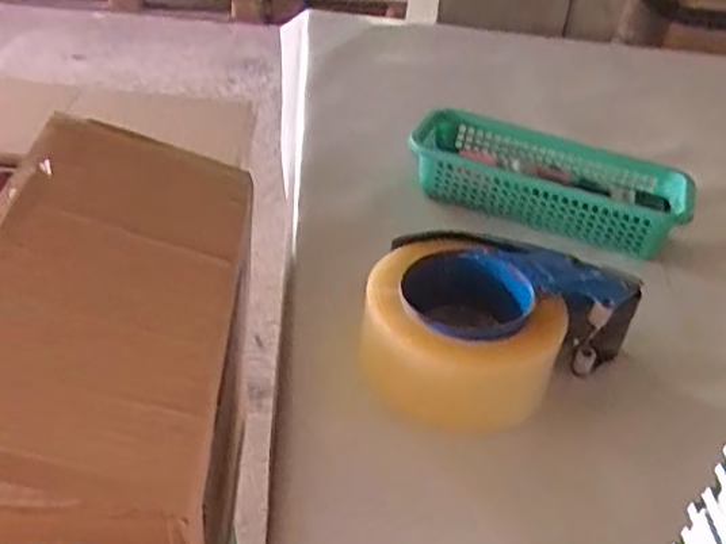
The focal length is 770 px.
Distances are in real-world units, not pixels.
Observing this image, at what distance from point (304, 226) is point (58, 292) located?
0.19 m

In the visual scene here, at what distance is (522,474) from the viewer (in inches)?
16.37

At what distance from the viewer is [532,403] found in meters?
0.44

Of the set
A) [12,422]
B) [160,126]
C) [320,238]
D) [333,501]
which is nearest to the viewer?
[12,422]

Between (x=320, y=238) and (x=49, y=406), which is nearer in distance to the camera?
(x=49, y=406)

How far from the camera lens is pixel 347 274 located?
507 mm

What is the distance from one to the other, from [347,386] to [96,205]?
182 mm

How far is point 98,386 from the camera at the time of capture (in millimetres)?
367

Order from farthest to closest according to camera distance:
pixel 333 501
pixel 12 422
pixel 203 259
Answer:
pixel 203 259 → pixel 333 501 → pixel 12 422

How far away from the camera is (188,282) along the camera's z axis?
1.479 ft

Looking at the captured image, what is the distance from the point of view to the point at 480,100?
0.90 m

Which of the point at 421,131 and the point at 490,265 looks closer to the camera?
the point at 490,265

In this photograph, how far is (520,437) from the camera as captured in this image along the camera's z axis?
1.418 ft

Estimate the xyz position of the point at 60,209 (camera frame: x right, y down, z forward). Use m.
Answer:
(-0.179, -0.037, 0.457)

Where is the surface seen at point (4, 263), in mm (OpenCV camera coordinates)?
(-183, -5, 394)

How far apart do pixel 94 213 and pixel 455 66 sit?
1.727ft

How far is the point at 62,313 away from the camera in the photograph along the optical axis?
15.40 inches

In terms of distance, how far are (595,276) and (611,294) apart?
1.4 cm

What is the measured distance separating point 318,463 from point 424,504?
0.06 meters

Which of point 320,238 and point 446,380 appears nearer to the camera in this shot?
point 446,380

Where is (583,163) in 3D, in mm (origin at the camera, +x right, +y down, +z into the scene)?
(171, -85, 598)

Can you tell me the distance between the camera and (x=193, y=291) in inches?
17.29

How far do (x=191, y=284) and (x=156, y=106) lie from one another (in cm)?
24.5
